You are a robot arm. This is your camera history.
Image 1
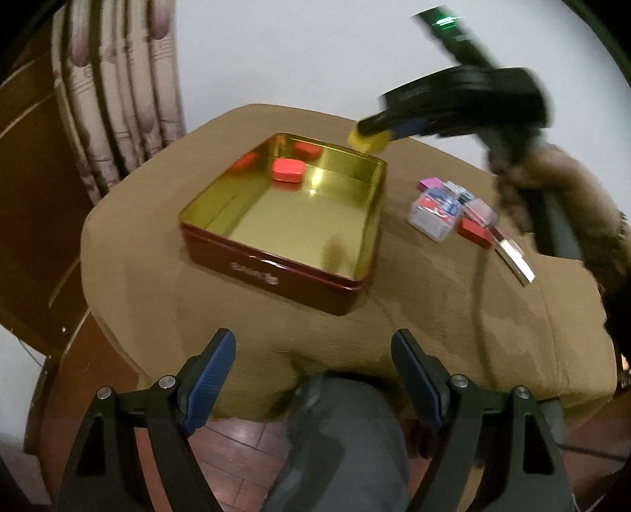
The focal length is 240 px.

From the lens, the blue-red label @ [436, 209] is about 29.3 centimeters away.
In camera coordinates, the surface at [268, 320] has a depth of 20.8 centimeters.
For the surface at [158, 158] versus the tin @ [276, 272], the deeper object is the surface at [158, 158].
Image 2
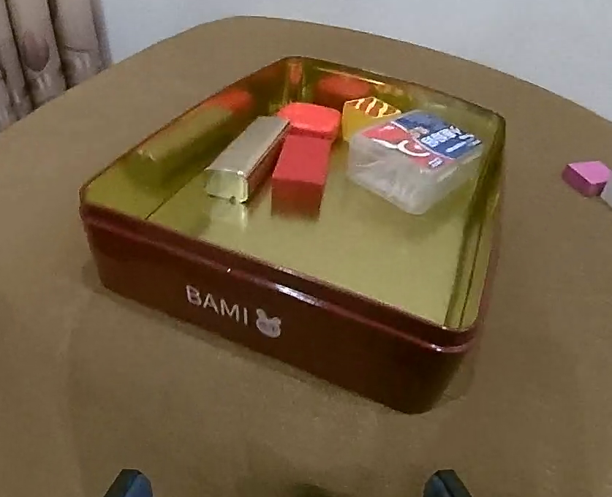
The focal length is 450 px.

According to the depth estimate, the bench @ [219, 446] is 16.9 centimeters from the camera.
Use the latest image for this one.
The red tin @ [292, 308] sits 15.5 centimeters from the camera.
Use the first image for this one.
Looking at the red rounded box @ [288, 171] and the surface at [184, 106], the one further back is the surface at [184, 106].
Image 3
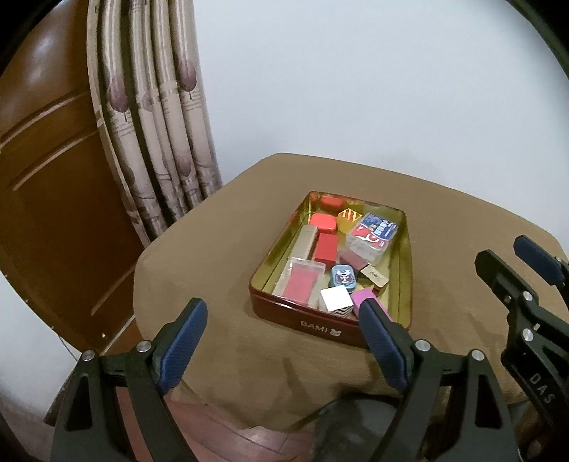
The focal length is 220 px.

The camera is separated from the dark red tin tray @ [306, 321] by 20.7 centimeters.
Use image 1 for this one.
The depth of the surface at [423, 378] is 7.5 centimeters.
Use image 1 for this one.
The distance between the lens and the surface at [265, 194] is 30.8 centimeters.
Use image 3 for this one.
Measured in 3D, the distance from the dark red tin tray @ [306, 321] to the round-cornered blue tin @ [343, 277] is 8.0 centimeters.
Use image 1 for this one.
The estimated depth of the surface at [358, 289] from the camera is 18.2 centimeters.
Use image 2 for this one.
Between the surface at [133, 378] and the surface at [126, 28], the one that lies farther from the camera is the surface at [126, 28].
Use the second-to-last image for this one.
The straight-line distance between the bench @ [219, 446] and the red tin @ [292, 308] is 6.8 centimeters.
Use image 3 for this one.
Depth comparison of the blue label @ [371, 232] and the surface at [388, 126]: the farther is the surface at [388, 126].
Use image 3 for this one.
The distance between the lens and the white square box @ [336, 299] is 22.2 centimeters.
